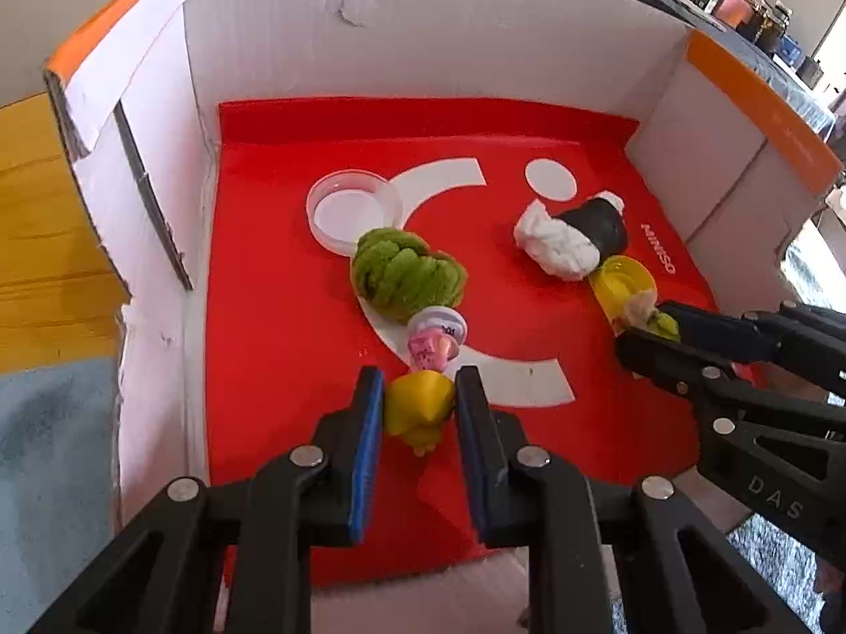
Operator: Estimate how far from the lens the small yellow toy at (419, 401) is.
(A) 4 inches
(B) 8 inches
Robot: (A) 4 inches
Operator: Estimate the distance between the camera and the green yarn ball.
(A) 3 inches
(B) 2 inches
(C) 6 inches
Robot: (C) 6 inches
Operator: 1 inch of clearance, enough for the green yarn ball?
(A) Yes
(B) No
Robot: (B) No
